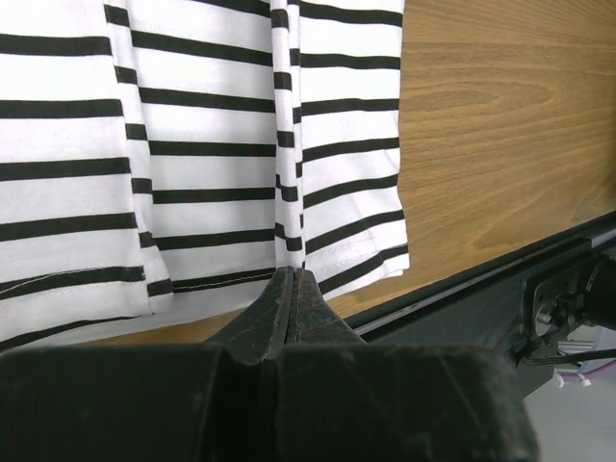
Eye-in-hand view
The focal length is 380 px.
Quick one: depth of pixel x=158, y=174 (m)?
=> 0.141
How far away from the viewer does pixel x=218, y=149 sit (m)?
=> 0.149
Is pixel x=116, y=333 or is pixel x=91, y=436 the farther one from the camera?
=> pixel x=116, y=333
Compute the depth of pixel x=126, y=69 in camera coordinates. In m, please.
=> 0.129
Depth to pixel x=111, y=264, please. In m, please.
=> 0.139
